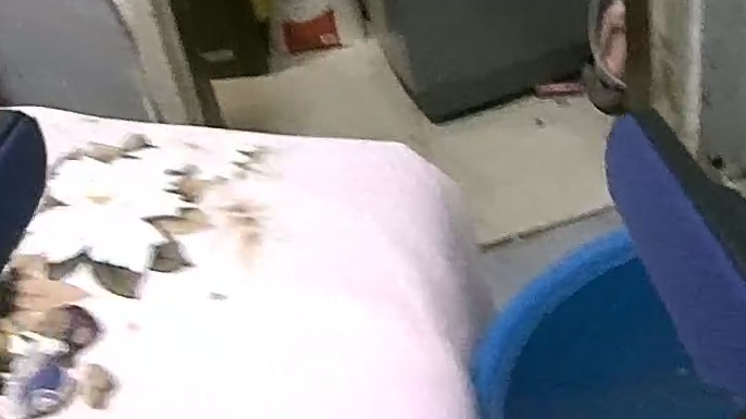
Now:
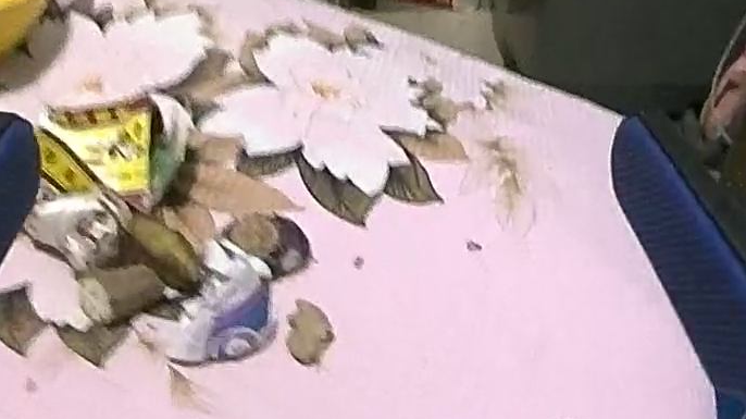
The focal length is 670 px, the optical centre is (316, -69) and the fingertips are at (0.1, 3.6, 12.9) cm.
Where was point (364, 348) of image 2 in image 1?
[138, 389]
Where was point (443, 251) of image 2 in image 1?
[194, 305]
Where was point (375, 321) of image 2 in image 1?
[146, 368]
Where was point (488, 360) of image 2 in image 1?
[225, 383]
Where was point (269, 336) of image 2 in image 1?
[70, 392]
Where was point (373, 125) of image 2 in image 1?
[137, 218]
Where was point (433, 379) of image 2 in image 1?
[184, 404]
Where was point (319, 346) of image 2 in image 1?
[103, 394]
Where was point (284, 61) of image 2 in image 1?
[70, 183]
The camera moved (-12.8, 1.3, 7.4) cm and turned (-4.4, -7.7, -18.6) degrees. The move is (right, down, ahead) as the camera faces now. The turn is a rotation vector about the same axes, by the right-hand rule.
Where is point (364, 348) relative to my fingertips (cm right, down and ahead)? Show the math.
Match in image 1: (138, 389)
Lens distortion: too large to triangulate
Depth by eye ≈ 20.4 cm
Right of the camera ≈ 1.7 cm
Down from the camera ≈ 14.8 cm
Offset = (right, down, depth) - fingertips = (1.7, 14.8, 20.4) - (0.1, 3.6, 12.9) = (1.6, 11.2, 7.5) cm
Would closing now pinch that exact spot? no
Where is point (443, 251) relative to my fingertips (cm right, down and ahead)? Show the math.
Match in image 1: (194, 305)
Lens distortion: too large to triangulate
Depth by eye ≈ 25.1 cm
Right of the camera ≈ 5.2 cm
Down from the camera ≈ 13.2 cm
Offset = (right, down, depth) - fingertips = (5.2, 13.2, 25.1) - (0.1, 3.6, 12.9) = (5.1, 9.6, 12.2) cm
Would closing now pinch that exact spot? no
